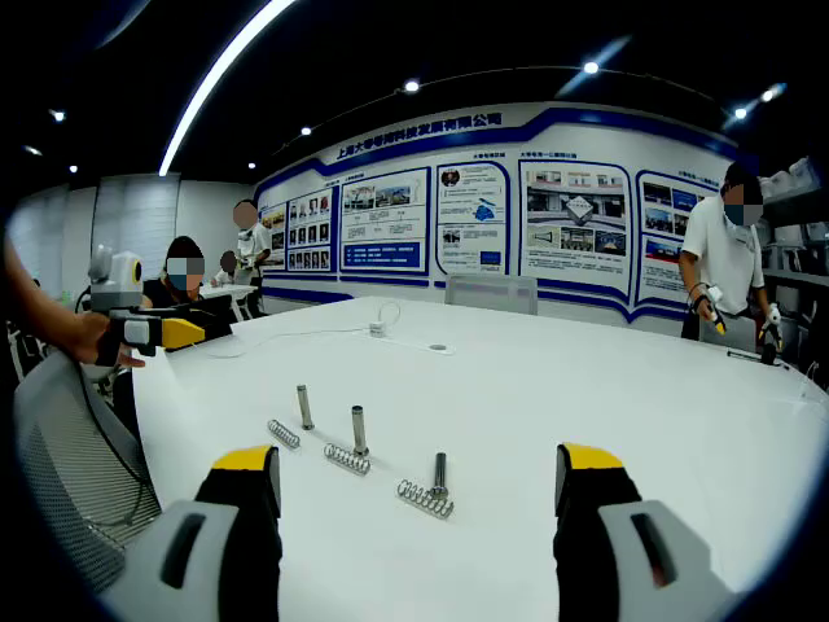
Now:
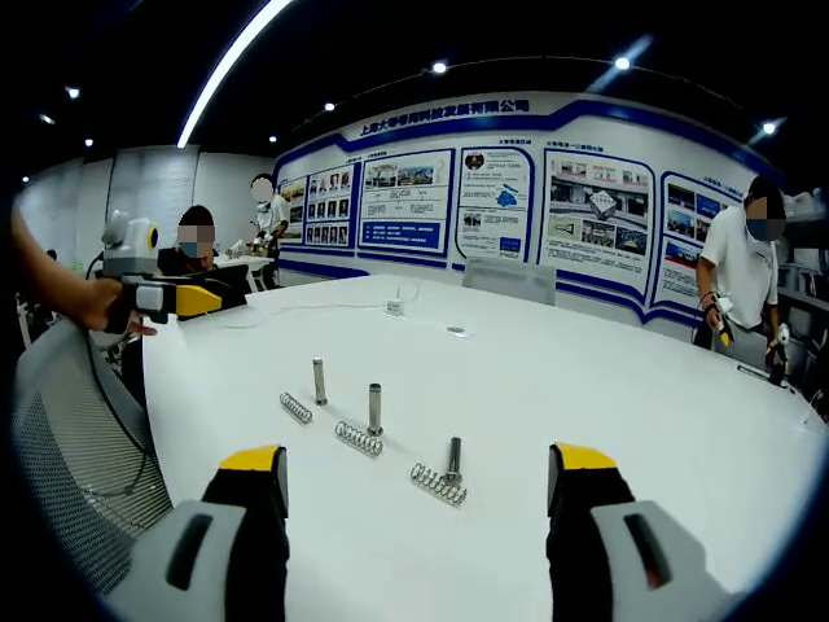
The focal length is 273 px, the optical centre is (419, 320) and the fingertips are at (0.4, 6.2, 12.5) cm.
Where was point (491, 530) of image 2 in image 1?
[480, 539]
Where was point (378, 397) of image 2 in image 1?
[361, 418]
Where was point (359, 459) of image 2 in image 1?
[348, 478]
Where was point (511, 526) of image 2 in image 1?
[500, 534]
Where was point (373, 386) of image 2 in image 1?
[355, 409]
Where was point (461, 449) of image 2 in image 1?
[446, 464]
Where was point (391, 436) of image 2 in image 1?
[377, 455]
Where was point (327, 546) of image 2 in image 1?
[320, 560]
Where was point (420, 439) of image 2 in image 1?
[405, 457]
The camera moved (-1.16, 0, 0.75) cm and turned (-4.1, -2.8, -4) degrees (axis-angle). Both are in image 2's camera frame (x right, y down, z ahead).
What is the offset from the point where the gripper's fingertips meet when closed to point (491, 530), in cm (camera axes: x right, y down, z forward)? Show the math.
In image 1: (480, 539)
Lens distortion: too large to triangulate
Depth ≈ 15.9 cm
Right of the camera ≈ 5.6 cm
Down from the camera ≈ 16.2 cm
From the fingertips = (right, down, depth) − fingertips = (5.6, 16.2, 15.9) − (0.4, 6.2, 12.5) = (5.2, 10.0, 3.4) cm
Between the fingers? no
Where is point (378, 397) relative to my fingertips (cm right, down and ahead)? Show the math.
In image 1: (361, 418)
Lens distortion: small
Corrected for the turn = (361, 418) rotated by (4.1, 2.8, 4) degrees = (370, 392)
Shift in x = 370 − 378 = -8 px, too small to triangulate
Depth ≈ 25.5 cm
Right of the camera ≈ -3.9 cm
Down from the camera ≈ 7.4 cm
From the fingertips = (right, down, depth) − fingertips = (-3.9, 7.4, 25.5) − (0.4, 6.2, 12.5) = (-4.3, 1.2, 13.0) cm
Between the fingers? no
